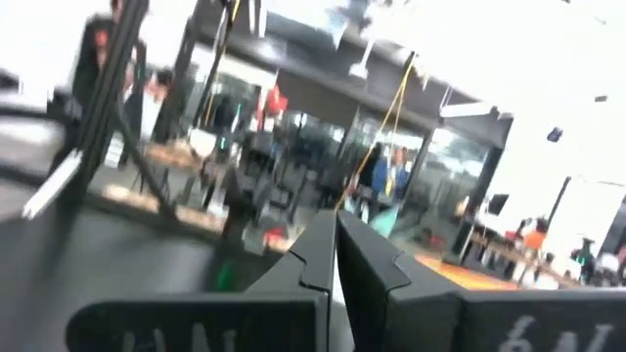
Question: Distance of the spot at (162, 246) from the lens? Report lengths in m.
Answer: 0.639 metres.

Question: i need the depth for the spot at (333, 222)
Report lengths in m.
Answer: 0.094 metres.

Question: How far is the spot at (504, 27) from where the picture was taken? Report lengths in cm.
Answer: 284.4 centimetres.

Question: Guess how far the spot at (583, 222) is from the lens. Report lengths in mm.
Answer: 3345 millimetres.

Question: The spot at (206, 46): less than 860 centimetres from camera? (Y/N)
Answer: Y.

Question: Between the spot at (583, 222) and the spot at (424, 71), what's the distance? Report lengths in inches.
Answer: 101.1 inches.

